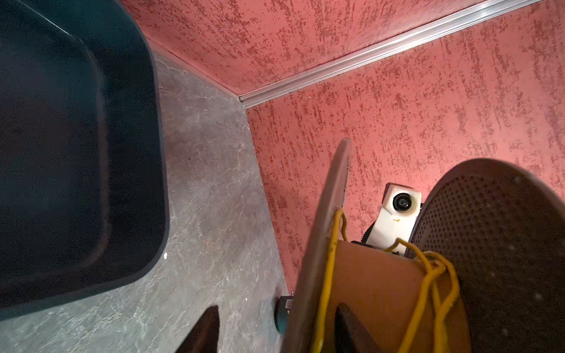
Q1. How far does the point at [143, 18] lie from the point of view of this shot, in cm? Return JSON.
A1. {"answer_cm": 34.4}

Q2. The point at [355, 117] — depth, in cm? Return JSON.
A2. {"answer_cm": 72.3}

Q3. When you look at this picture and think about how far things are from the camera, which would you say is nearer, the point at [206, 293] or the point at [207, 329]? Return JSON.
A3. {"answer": "point at [207, 329]"}

